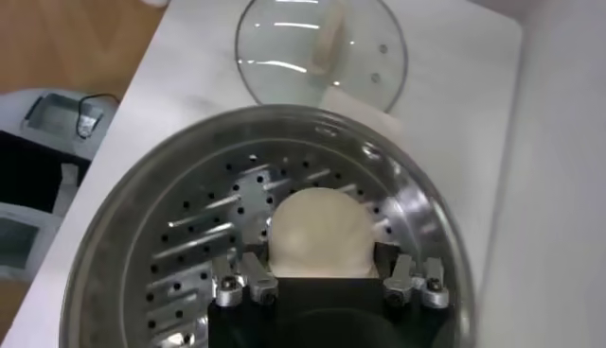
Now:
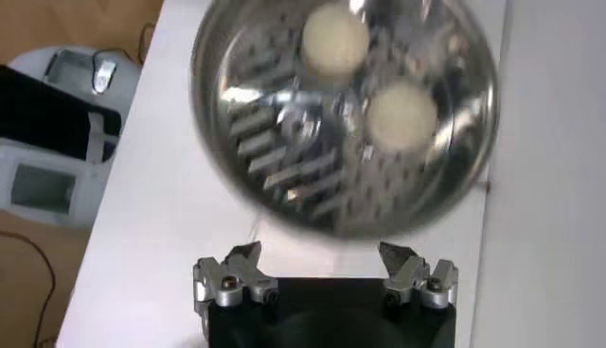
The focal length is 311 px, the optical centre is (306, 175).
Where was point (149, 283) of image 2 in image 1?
out of view
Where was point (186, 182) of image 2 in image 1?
hidden
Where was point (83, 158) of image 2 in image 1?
[50, 211]
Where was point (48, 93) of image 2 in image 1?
[16, 147]
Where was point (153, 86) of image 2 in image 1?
[97, 191]
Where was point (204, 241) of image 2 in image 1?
out of view
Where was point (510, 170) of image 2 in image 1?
[498, 331]
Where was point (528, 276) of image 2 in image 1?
out of view
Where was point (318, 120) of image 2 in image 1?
hidden
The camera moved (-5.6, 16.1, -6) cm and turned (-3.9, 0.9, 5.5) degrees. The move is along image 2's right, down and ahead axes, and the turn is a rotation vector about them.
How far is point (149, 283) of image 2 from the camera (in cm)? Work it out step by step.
In image 1: out of view, so can't triangulate
Estimated depth ≈ 44.5 cm
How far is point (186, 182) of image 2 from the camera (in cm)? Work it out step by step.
In image 1: hidden, so can't triangulate
Estimated depth ≈ 47.1 cm
